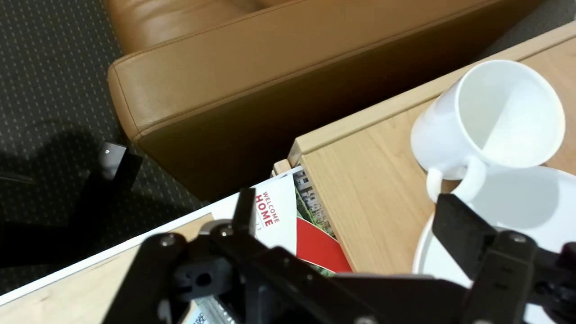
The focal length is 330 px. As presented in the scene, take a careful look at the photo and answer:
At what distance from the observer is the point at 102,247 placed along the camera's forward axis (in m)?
0.954

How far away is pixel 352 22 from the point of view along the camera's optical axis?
434mm

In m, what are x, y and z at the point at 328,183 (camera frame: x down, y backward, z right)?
(0.020, -0.331, 0.040)

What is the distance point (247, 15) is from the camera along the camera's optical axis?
0.419 m

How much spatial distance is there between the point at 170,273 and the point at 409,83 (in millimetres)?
631

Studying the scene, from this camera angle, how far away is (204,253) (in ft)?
0.364

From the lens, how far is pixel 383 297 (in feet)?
0.287

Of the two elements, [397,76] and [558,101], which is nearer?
[558,101]

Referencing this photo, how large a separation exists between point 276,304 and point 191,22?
0.673 meters

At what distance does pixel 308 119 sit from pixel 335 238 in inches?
10.85

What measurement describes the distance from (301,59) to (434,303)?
0.366 m

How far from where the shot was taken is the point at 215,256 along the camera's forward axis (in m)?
0.109

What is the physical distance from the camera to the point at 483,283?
0.085 m

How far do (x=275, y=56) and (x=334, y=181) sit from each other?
7.08 inches

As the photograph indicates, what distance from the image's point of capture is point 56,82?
3.463ft

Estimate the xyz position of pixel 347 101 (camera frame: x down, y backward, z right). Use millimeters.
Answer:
(-109, -571, 101)

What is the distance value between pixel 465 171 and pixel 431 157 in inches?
1.34

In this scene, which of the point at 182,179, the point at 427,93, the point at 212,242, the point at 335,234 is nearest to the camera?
the point at 212,242

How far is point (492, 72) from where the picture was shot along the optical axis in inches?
10.88

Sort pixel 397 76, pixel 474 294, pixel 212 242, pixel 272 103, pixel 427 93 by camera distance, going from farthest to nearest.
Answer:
pixel 397 76
pixel 272 103
pixel 427 93
pixel 212 242
pixel 474 294

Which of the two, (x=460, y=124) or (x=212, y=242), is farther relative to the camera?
(x=460, y=124)

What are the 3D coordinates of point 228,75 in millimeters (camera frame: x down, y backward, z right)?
(-105, -393, -71)
